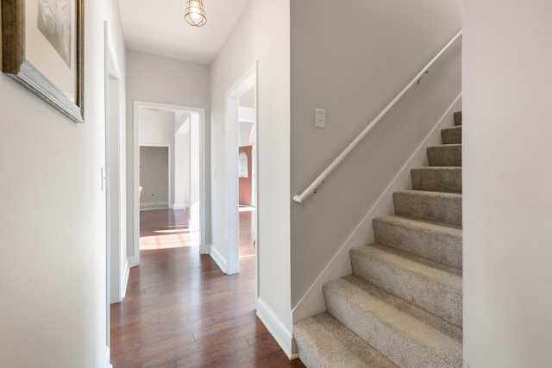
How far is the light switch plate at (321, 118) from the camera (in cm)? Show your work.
Endpoints: (320, 108), (320, 128)
Physical size ≈ 13.7 cm
Size in the image = 128 - 108 = 20 px
Focal length ≈ 250 px
Depth = focal length × physical size / size in the image = 250 × 13.7 / 20 = 171.2 cm
